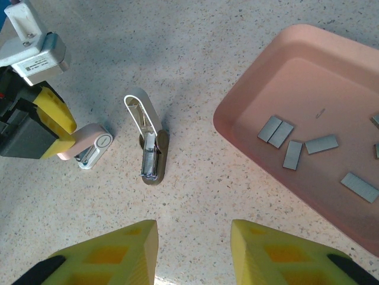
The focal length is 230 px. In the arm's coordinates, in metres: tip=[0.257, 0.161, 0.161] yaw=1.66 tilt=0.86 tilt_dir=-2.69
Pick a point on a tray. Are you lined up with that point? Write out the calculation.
Tray: pixel (237, 121)
Where the gripper would land, going straight down: (252, 226)
Offset right in the image ≈ -0.006 m
Offset up in the image ≈ 0.110 m
Image right, in the arm's axes = (cos(yaw), sin(yaw)) = (cos(1.66), sin(1.66)) = (-0.089, 0.996)
Image up, in the arm's axes = (-sin(yaw), cos(yaw)) = (-0.996, -0.089)
Move = offset right * image right + offset up * image up = -0.006 * (-0.089, 0.996) + 0.110 * (-0.996, -0.089) = (-0.109, -0.016) m
New position = tip + move = (0.257, 0.161) + (-0.109, -0.016) = (0.148, 0.145) m
Length of the move = sqrt((-0.109)^2 + (-0.016)^2) = 0.110 m
Lined up (within 0.02 m)? 0.110 >= 0.02, so no
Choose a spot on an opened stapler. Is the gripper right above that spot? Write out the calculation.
Opened stapler: pixel (149, 157)
Where the gripper would land, going straight down: (252, 226)
Offset right in the image ≈ -0.109 m
Offset up in the image ≈ 0.078 m
Image right, in the arm's axes = (cos(yaw), sin(yaw)) = (cos(1.66), sin(1.66)) = (-0.089, 0.996)
Image up, in the arm's axes = (-sin(yaw), cos(yaw)) = (-0.996, -0.089)
Move = offset right * image right + offset up * image up = -0.109 * (-0.089, 0.996) + 0.078 * (-0.996, -0.089) = (-0.068, -0.116) m
New position = tip + move = (0.257, 0.161) + (-0.068, -0.116) = (0.189, 0.045) m
Length of the move = sqrt((-0.068)^2 + (-0.116)^2) = 0.134 m
Lined up (within 0.02 m)? 0.134 >= 0.02, so no
